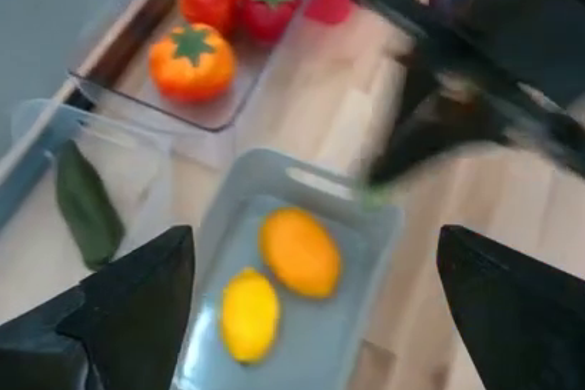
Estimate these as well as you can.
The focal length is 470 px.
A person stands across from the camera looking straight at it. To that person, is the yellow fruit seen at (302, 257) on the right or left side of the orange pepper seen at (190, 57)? left
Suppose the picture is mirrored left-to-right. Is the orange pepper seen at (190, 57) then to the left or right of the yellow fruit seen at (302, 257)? right
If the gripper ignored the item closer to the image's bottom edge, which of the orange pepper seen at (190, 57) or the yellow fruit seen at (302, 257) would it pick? the orange pepper
